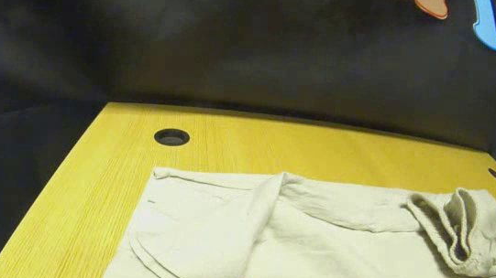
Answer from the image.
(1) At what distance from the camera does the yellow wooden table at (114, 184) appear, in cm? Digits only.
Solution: 30.6
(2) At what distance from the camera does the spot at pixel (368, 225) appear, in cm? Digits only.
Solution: 31.0
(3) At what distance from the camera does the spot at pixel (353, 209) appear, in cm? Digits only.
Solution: 33.4
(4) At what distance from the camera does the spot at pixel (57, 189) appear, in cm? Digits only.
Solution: 27.3
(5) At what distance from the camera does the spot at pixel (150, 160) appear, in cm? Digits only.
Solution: 37.0
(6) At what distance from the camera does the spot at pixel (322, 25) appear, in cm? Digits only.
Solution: 46.7
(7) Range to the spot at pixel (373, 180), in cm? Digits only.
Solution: 42.8
